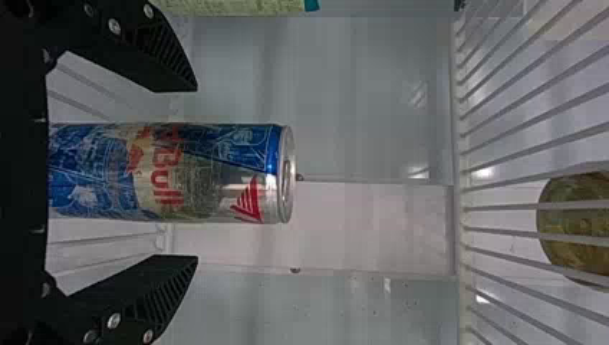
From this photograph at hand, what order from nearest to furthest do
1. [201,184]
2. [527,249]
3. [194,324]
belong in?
1. [201,184]
2. [527,249]
3. [194,324]

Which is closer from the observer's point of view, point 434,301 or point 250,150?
point 250,150

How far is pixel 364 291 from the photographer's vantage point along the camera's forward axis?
290 mm

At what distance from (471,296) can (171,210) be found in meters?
0.249

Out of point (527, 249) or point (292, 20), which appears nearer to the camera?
point (527, 249)

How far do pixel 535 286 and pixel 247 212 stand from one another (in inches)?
11.75

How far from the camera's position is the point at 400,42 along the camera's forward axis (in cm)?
31.9

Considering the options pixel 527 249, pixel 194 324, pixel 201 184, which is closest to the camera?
pixel 201 184

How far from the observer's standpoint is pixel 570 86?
30.7 cm

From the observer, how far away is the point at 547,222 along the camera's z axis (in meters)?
0.173

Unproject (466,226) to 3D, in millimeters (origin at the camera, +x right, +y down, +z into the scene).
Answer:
(135, 48, 269)

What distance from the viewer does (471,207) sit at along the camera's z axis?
0.856 feet

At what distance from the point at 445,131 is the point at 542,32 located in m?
0.132

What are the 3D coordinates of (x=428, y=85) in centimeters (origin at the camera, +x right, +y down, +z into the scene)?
(12.0, -8.6, 31.2)

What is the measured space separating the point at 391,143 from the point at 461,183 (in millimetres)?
74

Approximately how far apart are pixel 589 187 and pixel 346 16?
0.867ft

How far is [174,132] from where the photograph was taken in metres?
0.150

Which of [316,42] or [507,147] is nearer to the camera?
[507,147]

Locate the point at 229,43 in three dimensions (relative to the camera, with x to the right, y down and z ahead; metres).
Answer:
(-0.086, -0.137, 0.334)

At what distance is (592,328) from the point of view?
287 millimetres

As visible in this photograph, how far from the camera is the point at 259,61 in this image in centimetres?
33.0

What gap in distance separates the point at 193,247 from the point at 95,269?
0.084m

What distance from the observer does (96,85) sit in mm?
238
